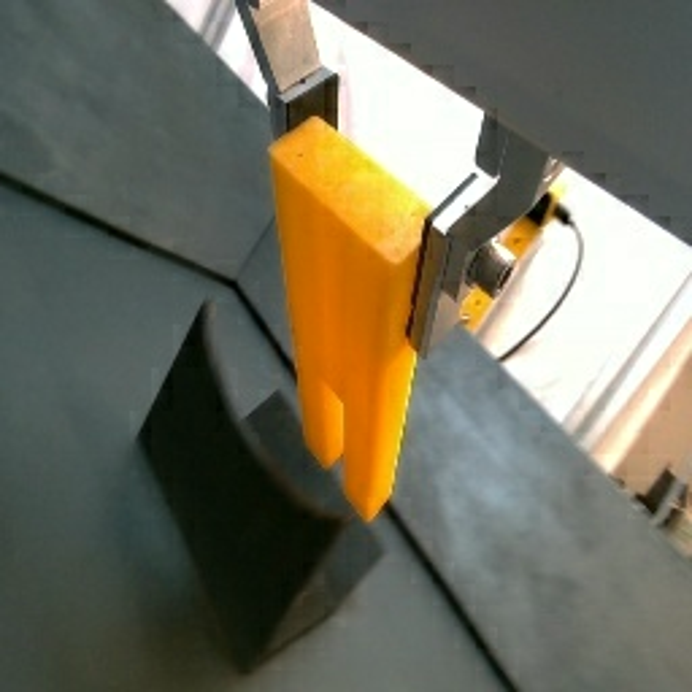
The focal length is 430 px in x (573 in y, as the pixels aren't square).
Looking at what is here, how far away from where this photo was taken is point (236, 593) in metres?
0.198

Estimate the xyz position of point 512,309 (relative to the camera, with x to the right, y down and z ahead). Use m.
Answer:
(0.246, -0.042, 0.595)

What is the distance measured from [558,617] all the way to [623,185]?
1.254 ft

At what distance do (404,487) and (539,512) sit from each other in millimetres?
132

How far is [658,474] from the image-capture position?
3.948m

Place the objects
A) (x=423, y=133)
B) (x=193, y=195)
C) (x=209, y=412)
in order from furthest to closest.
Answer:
(x=423, y=133)
(x=193, y=195)
(x=209, y=412)

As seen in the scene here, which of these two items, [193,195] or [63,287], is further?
[193,195]

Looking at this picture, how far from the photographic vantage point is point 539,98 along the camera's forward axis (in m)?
0.067

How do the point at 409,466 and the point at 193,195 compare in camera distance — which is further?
the point at 193,195

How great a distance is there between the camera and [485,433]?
445 mm

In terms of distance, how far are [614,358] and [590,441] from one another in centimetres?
8.0

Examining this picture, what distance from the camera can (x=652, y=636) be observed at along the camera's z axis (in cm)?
35.9

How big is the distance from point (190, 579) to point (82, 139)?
319mm

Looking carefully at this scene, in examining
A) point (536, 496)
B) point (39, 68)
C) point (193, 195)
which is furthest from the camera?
point (193, 195)

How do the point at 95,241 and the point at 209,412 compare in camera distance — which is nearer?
the point at 209,412

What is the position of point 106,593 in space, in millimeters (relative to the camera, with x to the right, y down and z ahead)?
(-95, 75, 172)

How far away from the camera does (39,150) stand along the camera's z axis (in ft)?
1.118

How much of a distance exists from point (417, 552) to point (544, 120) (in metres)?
0.363

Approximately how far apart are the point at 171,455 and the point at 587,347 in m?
0.514

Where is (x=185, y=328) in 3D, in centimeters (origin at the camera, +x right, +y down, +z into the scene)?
(-13.6, -1.4, 37.6)

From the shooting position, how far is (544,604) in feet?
1.197

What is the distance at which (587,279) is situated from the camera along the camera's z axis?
0.548m

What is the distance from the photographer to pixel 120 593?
0.576 feet
